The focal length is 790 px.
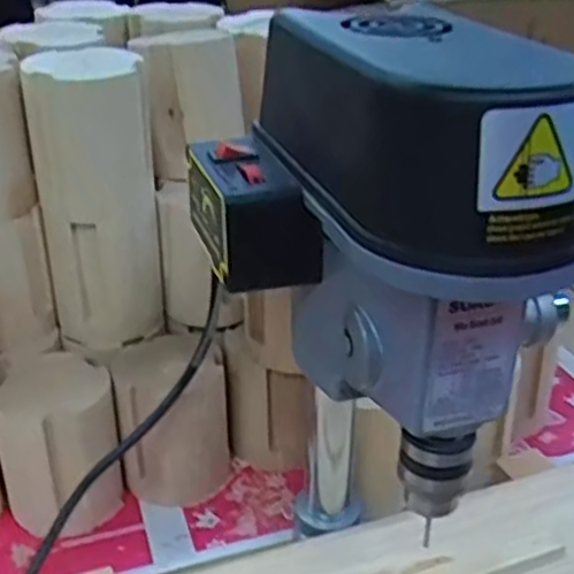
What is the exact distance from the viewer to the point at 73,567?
52.0 centimetres

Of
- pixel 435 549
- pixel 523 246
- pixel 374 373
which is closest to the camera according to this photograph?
pixel 523 246

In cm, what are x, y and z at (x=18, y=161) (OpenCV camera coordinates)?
(-18.0, -8.4, 53.2)

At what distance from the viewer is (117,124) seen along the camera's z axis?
517mm

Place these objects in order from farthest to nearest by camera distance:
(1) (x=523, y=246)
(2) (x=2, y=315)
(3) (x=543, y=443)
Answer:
(3) (x=543, y=443) → (2) (x=2, y=315) → (1) (x=523, y=246)

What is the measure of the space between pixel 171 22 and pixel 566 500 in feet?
1.522

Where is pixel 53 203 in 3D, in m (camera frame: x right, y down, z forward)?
(-0.159, -0.057, 0.539)

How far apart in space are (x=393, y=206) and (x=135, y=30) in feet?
1.474

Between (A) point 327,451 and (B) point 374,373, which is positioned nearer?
(B) point 374,373

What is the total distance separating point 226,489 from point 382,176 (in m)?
0.379

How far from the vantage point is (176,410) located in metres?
0.523

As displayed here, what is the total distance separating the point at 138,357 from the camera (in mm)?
568

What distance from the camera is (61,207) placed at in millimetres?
537

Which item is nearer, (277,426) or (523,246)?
(523,246)

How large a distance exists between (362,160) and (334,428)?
26.5 cm

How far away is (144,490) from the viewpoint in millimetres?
573

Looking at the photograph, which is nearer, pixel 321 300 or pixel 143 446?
pixel 321 300

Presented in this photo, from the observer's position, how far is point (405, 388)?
31.4 centimetres

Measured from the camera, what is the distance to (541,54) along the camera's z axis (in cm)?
29.5

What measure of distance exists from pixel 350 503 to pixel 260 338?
12.7cm

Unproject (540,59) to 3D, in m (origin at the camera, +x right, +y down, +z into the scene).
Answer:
(0.096, -0.086, 0.296)

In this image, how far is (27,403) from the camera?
1.691ft

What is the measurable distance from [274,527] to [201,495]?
0.061m
